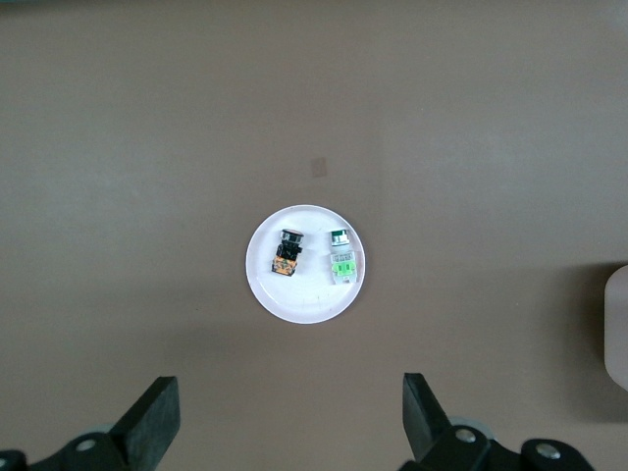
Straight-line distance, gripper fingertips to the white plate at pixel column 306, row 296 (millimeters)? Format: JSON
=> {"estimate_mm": 443}
